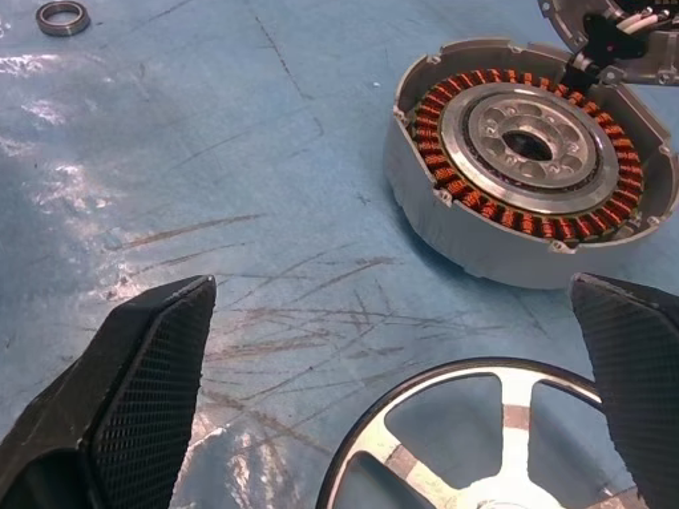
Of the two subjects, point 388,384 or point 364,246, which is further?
point 364,246

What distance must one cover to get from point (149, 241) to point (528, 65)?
0.509 ft

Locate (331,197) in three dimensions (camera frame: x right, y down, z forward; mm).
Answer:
(-3, -21, 193)

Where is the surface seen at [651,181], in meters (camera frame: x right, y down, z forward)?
(0.107, -0.025, 0.179)

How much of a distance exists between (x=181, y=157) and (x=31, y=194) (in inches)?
2.04

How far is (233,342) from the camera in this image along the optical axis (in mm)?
158

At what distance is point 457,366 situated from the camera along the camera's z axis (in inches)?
5.36

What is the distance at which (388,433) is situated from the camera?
131 mm

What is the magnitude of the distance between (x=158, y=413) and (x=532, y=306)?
0.449 feet

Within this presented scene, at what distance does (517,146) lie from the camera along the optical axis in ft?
0.60

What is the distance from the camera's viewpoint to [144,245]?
0.17 m

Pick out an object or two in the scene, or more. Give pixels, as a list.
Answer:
- small ring [63,16]

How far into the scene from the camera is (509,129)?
0.592 feet

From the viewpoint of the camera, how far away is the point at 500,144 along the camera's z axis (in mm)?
176

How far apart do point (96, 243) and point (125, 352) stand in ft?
0.37

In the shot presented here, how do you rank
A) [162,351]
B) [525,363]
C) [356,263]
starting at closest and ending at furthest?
[162,351] < [525,363] < [356,263]

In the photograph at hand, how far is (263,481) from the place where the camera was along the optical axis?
0.455 feet

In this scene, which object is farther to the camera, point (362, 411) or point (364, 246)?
point (364, 246)
